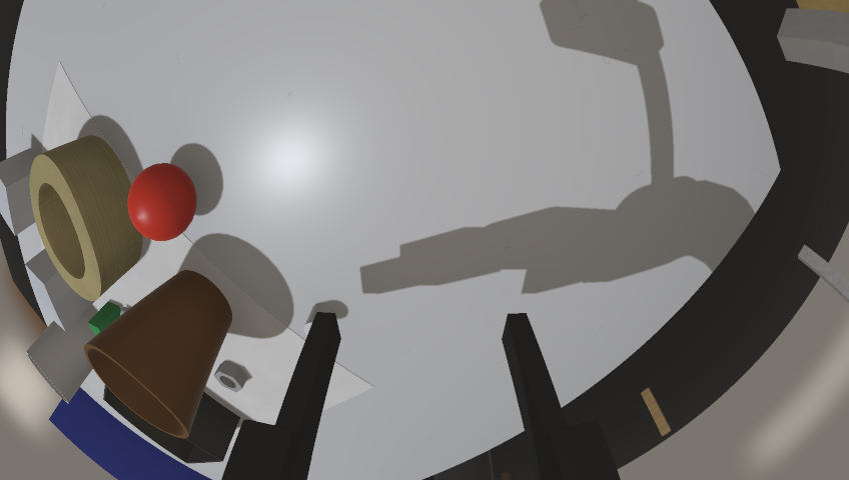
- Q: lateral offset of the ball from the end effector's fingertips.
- Left by 12.5 centimeters
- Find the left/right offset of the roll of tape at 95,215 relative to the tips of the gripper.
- Left by 19.8 centimeters
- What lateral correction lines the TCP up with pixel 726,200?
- Right by 21.8 centimeters
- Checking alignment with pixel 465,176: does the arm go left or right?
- Right
